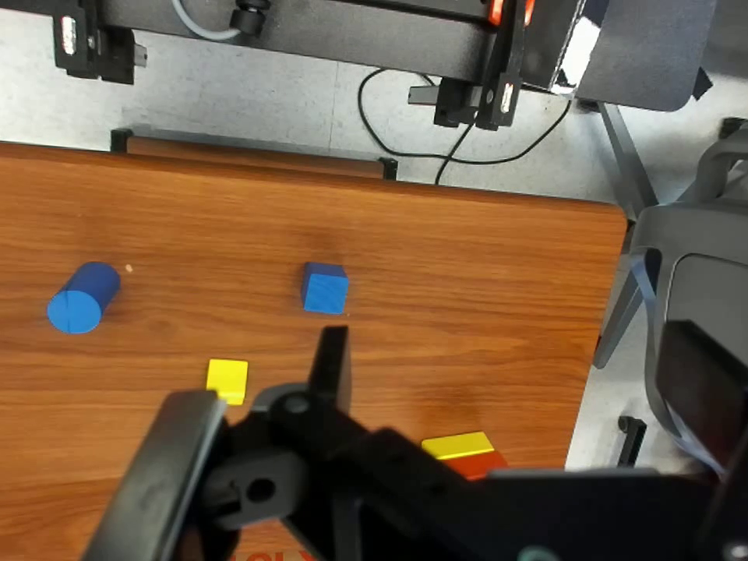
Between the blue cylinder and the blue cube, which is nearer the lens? blue cylinder
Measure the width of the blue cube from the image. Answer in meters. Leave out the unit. 0.033
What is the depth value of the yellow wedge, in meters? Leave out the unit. 0.456
